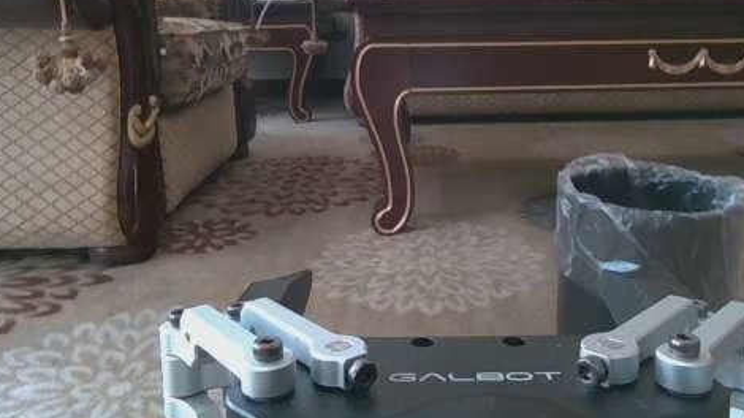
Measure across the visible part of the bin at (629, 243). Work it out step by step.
Real size: about 20.4 cm
Opposite edges: (556, 243), (738, 243)
Size in the image = 738 - 556 = 182 px
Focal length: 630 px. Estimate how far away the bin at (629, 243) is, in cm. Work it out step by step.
Distance from the camera = focal length * real size / size in the image = 630 * 20.4 / 182 = 70.6 cm
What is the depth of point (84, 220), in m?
1.117
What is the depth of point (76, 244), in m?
1.148
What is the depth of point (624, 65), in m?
1.284
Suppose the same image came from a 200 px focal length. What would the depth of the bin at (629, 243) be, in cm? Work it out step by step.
Distance from the camera = focal length * real size / size in the image = 200 * 20.4 / 182 = 22.4 cm
